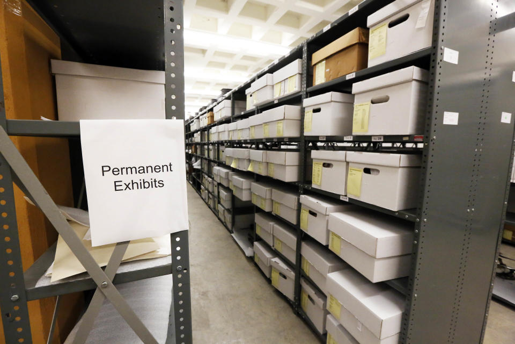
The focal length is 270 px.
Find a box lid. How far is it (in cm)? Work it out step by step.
Position in the image: (106, 71)
Edges: (51, 66), (164, 78)
Size in pixels = √((164 - 51)² + (78 - 66)²) = 114 px
Real size ≈ 37.9 cm
Distance from the camera = focal length × real size / size in pixels = 270 × 37.9 / 114 = 89.8 cm
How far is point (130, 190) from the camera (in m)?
0.66
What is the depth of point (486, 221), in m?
1.26
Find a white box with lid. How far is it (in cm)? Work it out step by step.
Position in the image: (107, 92)
Edges: (56, 87), (164, 97)
Size in pixels = √((164 - 56)² + (97 - 87)²) = 108 px
Real size ≈ 37.1 cm
Distance from the camera = focal length × real size / size in pixels = 270 × 37.1 / 108 = 92.8 cm
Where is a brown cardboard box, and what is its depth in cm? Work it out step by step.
Position in the image: (341, 56)
Edges: (313, 76), (368, 37)
Size in pixels = √((368 - 313)² + (76 - 37)²) = 67 px
Real size ≈ 34.1 cm
Distance from the camera = focal length × real size / size in pixels = 270 × 34.1 / 67 = 137.4 cm
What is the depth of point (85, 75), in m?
0.89
